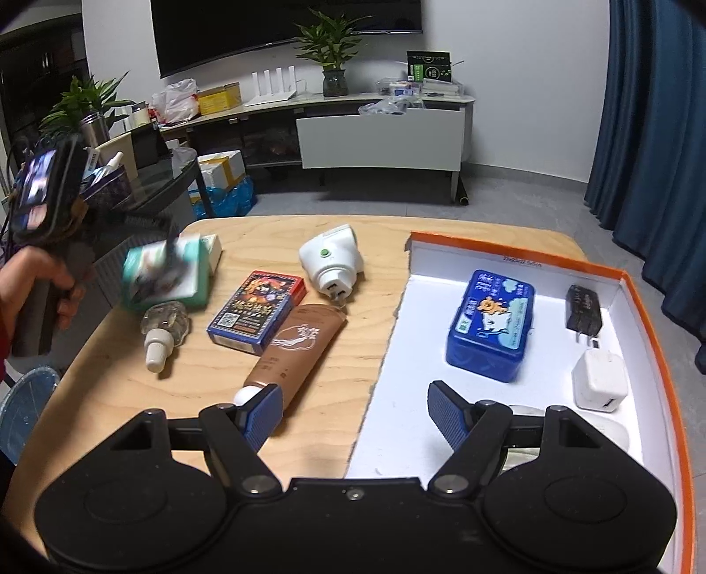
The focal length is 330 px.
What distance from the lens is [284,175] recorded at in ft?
5.413

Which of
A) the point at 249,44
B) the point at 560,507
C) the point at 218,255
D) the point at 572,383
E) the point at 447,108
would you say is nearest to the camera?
the point at 560,507

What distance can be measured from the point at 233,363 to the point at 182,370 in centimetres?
5.0

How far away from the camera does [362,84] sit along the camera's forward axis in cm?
133.4

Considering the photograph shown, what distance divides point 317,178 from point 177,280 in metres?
1.445

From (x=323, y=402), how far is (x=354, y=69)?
162.2 centimetres

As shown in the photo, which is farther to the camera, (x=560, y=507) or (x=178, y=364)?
(x=178, y=364)

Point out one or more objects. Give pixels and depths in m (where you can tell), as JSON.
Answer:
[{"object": "orange-rimmed tray", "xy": [649, 333]}, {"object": "green box", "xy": [165, 275], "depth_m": 0.289}, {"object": "blue tin", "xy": [490, 324], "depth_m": 0.227}]

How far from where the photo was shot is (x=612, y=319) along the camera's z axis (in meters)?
0.257

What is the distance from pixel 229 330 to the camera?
265mm

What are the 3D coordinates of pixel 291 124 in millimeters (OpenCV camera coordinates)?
(-277, -808, 1251)

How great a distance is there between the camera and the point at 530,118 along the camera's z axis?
1252 millimetres

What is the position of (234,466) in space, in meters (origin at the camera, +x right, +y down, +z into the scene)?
(-0.026, 0.033, 0.061)

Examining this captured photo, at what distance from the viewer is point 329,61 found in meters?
1.079

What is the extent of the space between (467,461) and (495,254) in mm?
259

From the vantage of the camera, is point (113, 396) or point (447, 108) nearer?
point (113, 396)

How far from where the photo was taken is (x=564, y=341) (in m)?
0.247

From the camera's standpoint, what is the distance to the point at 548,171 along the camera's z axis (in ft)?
4.654
